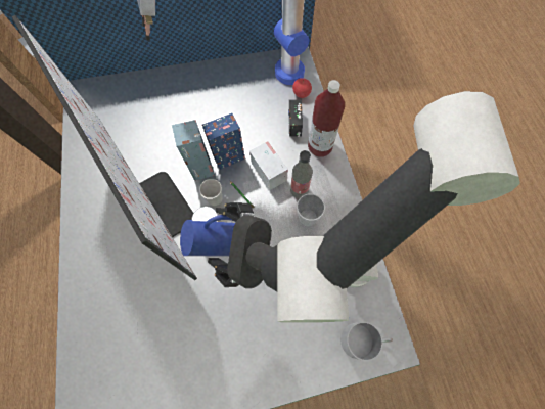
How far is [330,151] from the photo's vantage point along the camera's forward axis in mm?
1137

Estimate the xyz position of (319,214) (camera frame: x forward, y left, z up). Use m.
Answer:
(1.017, -0.144, -0.029)

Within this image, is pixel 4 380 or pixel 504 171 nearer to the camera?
pixel 504 171

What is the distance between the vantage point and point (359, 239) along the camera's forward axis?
377 millimetres

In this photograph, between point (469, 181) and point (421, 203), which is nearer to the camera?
point (469, 181)

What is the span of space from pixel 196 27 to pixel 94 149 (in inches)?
30.25

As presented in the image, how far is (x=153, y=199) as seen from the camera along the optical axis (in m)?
1.08

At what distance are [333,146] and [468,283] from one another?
1.18 meters

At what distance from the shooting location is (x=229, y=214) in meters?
0.61

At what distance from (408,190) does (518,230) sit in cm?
193.5

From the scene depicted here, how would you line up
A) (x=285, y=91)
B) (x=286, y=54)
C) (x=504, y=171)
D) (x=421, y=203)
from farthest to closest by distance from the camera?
(x=285, y=91) > (x=286, y=54) > (x=421, y=203) > (x=504, y=171)

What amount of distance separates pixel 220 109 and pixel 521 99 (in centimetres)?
214.3

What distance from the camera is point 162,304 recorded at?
97.4cm

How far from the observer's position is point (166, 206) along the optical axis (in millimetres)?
1071

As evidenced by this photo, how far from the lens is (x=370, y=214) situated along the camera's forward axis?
0.37 metres

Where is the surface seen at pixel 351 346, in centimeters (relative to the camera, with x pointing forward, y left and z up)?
(92.0, -21.6, -38.7)

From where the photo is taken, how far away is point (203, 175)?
43.20 inches
